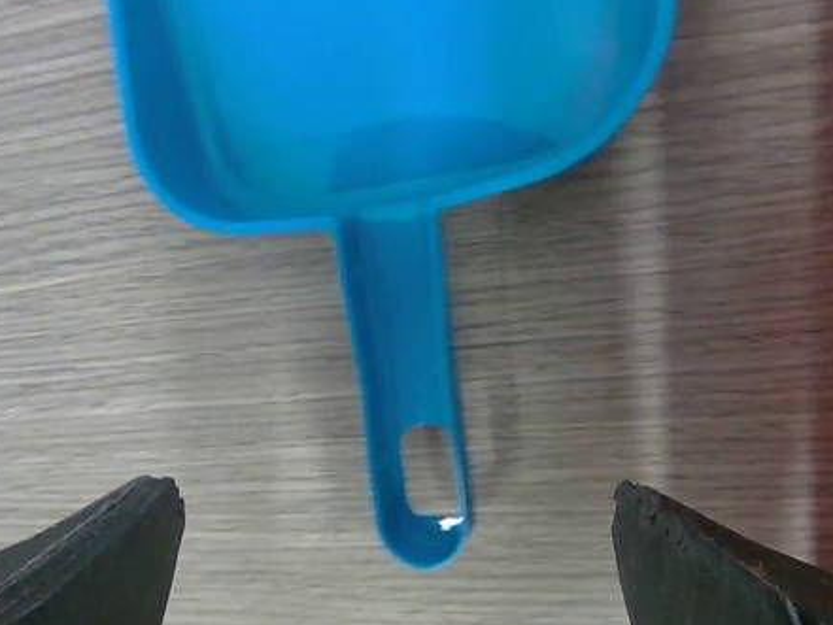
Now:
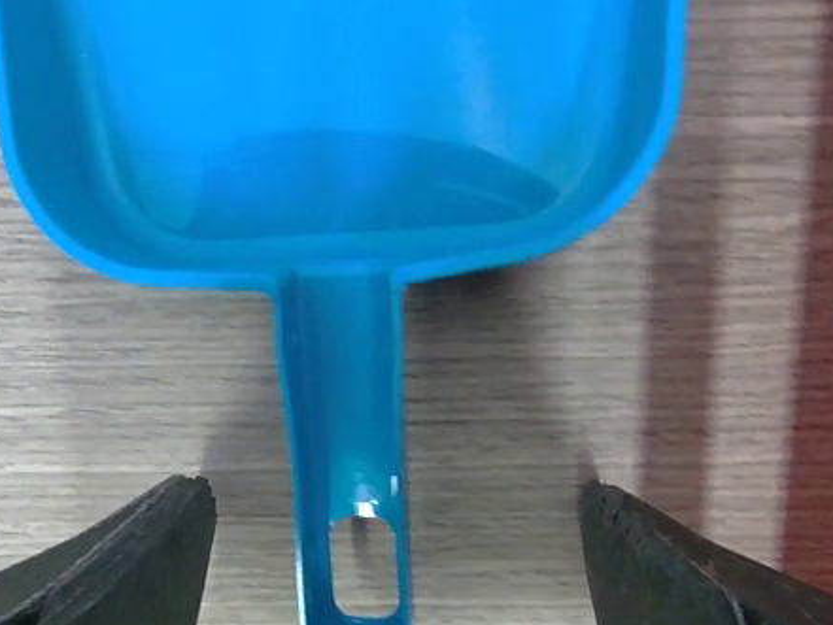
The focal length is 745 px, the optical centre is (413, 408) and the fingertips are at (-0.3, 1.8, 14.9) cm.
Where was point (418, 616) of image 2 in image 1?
[488, 522]
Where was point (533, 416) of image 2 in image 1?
[584, 333]
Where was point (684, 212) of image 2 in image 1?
[714, 128]
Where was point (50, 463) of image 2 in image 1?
[182, 400]
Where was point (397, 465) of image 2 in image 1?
[449, 384]
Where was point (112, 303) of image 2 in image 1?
[223, 261]
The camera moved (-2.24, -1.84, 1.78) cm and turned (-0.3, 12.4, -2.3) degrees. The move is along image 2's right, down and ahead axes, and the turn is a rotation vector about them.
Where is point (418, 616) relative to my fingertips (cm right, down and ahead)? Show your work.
Same point in image 1: (488, 522)
Lens distortion: small
Corrected for the turn = (488, 522) rotated by (0.3, -12.4, 2.3) degrees = (322, 518)
Shift in y = 518 - 616 = -98 px
Pixels from centre = 518 - 408 = 110 px
Depth = (focal length * move down - pixels from centre * move ahead) / shift = (745 * (-1.84) - 110 * 1.78) / (-98) = (-1370.8 - 195.8) / (-98) = -1566.6 / (-98) = 16.0 cm
Right of the camera = (x - centre x) * depth / focal length = (418 - 413) * 16.0 / 745 = 0.1 cm
Down from the camera = (y - centre y) * depth / focal length = (616 - 408) * 16.0 / 745 = 4.5 cm
From the fingertips = (right, down, depth) - fingertips = (0.1, 4.5, 16.0) - (-0.3, 1.8, 14.9) = (0.4, 2.7, 1.1) cm
Would the fingertips close on that exact spot? no
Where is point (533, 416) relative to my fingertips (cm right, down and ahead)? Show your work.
Same point in image 1: (584, 333)
Lens distortion: small
Corrected for the turn = (584, 333) rotated by (0.3, -12.4, 2.3) degrees = (423, 335)
Shift in x = 423 - 533 = -110 px
Pixels from centre = 423 - 413 = 10 px
Depth = (focal length * move right - pixels from centre * move ahead) / shift = (745 * (-2.24) - 10 * 1.78) / (-110) = (-1668.8 - 17.8) / (-110) = -1686.6 / (-110) = 15.3 cm
Right of the camera = (x - centre x) * depth / focal length = (533 - 413) * 15.3 / 745 = 2.5 cm
Down from the camera = (y - centre y) * depth / focal length = (416 - 408) * 15.3 / 745 = 0.2 cm
From the fingertips = (right, down, depth) - fingertips = (2.5, 0.2, 15.3) - (-0.3, 1.8, 14.9) = (2.8, -1.6, 0.4) cm
Would the fingertips close on that exact spot? no
